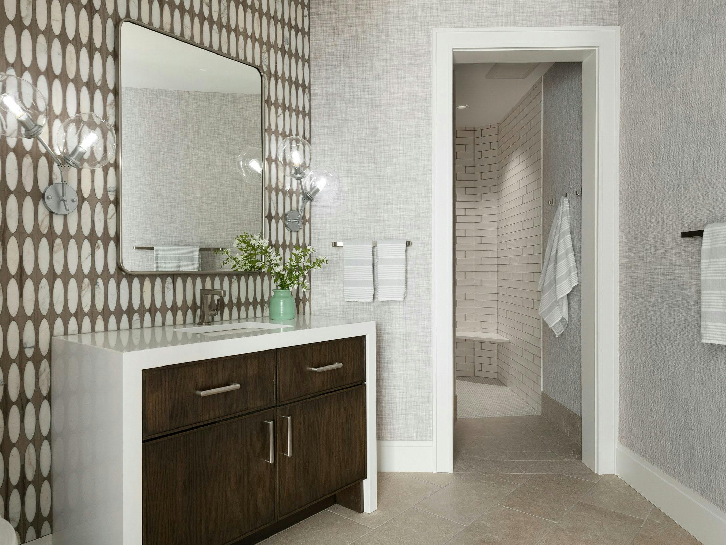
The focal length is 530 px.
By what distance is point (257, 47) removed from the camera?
2.64 metres

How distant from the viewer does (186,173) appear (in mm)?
2269

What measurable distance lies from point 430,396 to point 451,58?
180 centimetres

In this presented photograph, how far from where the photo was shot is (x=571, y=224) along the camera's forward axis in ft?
11.0

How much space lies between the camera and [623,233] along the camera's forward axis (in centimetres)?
274

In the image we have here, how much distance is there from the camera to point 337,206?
114 inches

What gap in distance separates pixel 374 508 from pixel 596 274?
162 centimetres

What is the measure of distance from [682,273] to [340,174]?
1.68 m

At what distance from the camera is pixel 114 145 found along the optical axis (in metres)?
1.87

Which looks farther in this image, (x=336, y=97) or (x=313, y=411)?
(x=336, y=97)

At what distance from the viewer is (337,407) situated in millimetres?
2215

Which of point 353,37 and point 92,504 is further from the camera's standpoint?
point 353,37

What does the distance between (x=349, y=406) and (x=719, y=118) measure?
1.83m

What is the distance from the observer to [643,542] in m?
2.08

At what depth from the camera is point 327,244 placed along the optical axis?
291cm

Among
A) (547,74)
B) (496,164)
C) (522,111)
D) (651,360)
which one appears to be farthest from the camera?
(496,164)

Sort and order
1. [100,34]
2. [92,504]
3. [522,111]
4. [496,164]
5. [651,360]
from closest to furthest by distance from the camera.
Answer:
[92,504] → [100,34] → [651,360] → [522,111] → [496,164]

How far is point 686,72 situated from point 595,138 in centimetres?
60

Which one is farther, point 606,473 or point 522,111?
point 522,111

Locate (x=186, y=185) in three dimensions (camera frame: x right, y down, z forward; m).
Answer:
(-0.76, -0.38, 2.27)

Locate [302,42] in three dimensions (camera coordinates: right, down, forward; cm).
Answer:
(-33, -126, 289)

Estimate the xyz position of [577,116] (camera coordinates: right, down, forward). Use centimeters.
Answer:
(132, -96, 329)

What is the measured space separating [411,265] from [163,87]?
1476mm
